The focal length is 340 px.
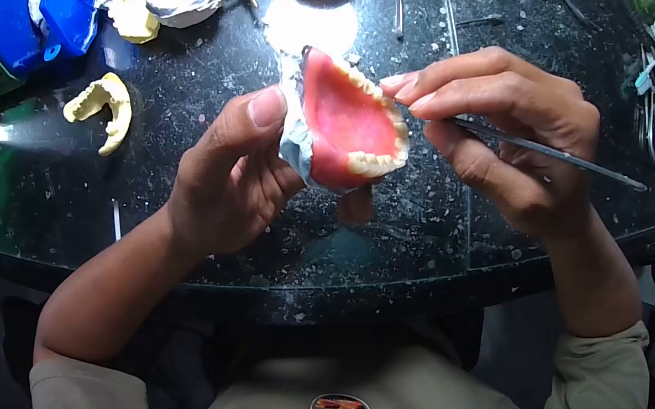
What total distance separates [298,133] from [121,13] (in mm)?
249

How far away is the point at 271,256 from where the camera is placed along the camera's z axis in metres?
0.263

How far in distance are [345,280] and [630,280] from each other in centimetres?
24.9

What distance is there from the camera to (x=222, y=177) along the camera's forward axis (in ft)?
0.456

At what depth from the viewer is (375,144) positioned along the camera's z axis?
0.512ft

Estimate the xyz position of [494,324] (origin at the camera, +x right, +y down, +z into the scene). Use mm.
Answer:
(562, 429, 1013)

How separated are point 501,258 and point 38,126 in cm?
46.6

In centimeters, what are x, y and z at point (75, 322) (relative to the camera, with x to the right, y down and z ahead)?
(-19.7, 10.2, 20.3)

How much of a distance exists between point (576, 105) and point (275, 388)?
30.9cm

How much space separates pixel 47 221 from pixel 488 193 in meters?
0.374

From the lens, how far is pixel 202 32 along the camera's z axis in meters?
0.248

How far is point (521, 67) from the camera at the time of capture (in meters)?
0.125

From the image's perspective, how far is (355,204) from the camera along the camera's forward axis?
0.577 ft

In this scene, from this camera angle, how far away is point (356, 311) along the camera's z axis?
269mm

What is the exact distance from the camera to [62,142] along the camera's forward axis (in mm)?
253

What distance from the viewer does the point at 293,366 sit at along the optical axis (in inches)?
12.35

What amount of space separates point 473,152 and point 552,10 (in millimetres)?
268

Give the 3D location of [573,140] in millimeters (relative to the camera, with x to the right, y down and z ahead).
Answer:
(108, -24, 118)
